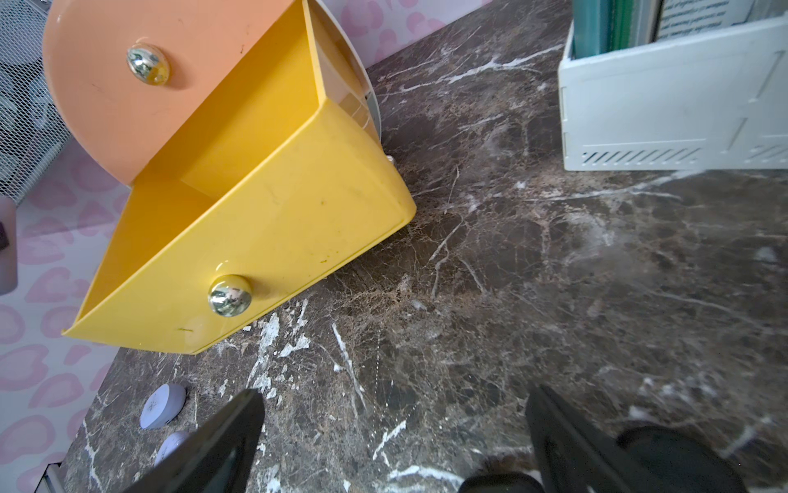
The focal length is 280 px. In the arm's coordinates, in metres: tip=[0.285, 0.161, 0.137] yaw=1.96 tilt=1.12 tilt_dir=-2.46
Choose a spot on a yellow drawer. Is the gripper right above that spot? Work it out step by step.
Yellow drawer: at (272, 190)
Spot straight below the gripper: (488, 422)
Offset right in the image ≈ -0.037 m
Offset up in the image ≈ 0.077 m
Image right, in the arm's axes = (cos(yaw), sin(yaw)) = (cos(1.96), sin(1.96)) = (-0.379, 0.925)
Image up, in the arm's axes = (-sin(yaw), cos(yaw)) = (-0.925, -0.379)
Move = offset right * image right + offset up * image up = -0.037 * (-0.379, 0.925) + 0.077 * (-0.925, -0.379) = (-0.057, -0.063) m
Target = tip + move = (0.285, 0.161) + (-0.057, -0.063) = (0.228, 0.098) m
Length of the move = sqrt((-0.057)^2 + (-0.063)^2) = 0.085 m
Lined up (within 0.02 m)? 0.085 >= 0.02, so no
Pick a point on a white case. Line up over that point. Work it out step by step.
White case: at (682, 103)
Spot straight below the gripper: (488, 422)
Offset right in the image ≈ 0.146 m
Offset up in the image ≈ 0.134 m
Image right, in the arm's axes = (cos(yaw), sin(yaw)) = (cos(1.96), sin(1.96)) = (-0.379, 0.925)
Image up, in the arm's axes = (-sin(yaw), cos(yaw)) = (-0.925, -0.379)
Move = offset right * image right + offset up * image up = 0.146 * (-0.379, 0.925) + 0.134 * (-0.925, -0.379) = (-0.179, 0.084) m
Target = tip + move = (0.285, 0.161) + (-0.179, 0.084) = (0.106, 0.245) m
Length of the move = sqrt((-0.179)^2 + 0.084^2) = 0.198 m
Lined up already (within 0.02 m)? 0.198 >= 0.02, so no
